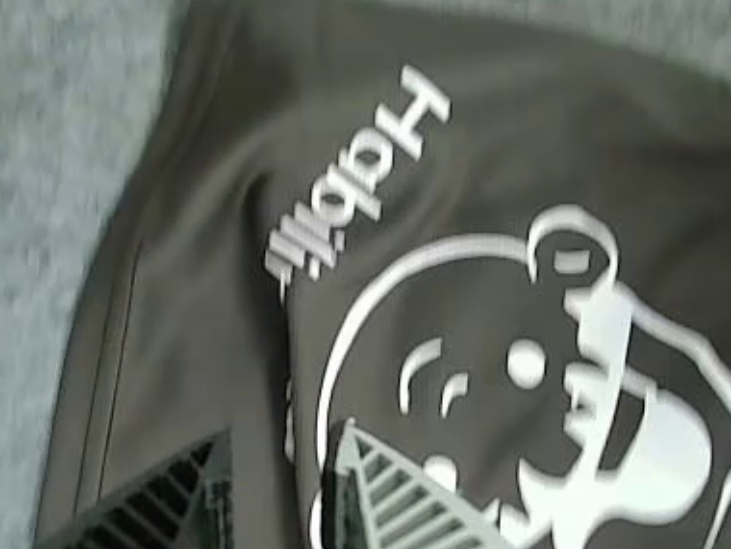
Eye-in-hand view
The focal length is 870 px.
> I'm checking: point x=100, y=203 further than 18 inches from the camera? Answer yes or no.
No.
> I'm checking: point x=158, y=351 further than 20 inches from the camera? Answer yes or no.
No.
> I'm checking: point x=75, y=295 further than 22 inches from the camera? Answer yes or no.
No.
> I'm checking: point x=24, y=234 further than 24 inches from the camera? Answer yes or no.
No.
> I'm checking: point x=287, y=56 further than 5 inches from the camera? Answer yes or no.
Yes.
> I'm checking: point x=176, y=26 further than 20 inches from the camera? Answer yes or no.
No.
